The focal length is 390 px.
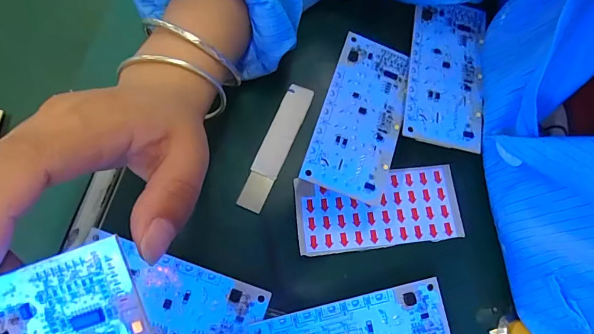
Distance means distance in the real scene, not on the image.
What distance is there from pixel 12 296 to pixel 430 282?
0.206 metres

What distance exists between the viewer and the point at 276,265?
0.253 m

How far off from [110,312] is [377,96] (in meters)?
0.210

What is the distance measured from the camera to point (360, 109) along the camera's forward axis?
10.45 inches

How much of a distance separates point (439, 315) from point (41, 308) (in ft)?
0.666

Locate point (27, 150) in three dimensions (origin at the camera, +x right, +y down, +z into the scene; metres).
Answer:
(-0.079, -0.005, 0.116)

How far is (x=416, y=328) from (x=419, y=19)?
0.208 meters

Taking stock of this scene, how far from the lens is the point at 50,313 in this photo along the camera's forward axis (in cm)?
12.1

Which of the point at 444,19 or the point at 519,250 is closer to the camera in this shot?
the point at 519,250

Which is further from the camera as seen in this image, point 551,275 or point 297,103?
point 297,103

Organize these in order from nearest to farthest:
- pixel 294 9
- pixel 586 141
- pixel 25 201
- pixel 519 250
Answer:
pixel 25 201, pixel 586 141, pixel 519 250, pixel 294 9

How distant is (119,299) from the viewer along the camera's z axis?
11.9cm

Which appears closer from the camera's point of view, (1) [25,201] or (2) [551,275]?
(1) [25,201]

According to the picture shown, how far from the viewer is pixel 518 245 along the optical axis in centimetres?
22.2

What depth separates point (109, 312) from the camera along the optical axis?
11.9 centimetres

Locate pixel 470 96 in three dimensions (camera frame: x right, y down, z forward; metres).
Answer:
(0.120, -0.049, 0.272)

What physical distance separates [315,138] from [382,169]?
0.049 metres

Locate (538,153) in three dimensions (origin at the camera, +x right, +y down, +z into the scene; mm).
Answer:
(125, -7, 203)

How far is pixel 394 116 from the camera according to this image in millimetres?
268

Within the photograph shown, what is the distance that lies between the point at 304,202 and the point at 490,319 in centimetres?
13.9

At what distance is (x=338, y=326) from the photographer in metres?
0.228

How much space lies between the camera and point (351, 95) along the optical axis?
0.875 feet

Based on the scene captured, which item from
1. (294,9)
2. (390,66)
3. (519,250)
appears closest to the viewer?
(519,250)
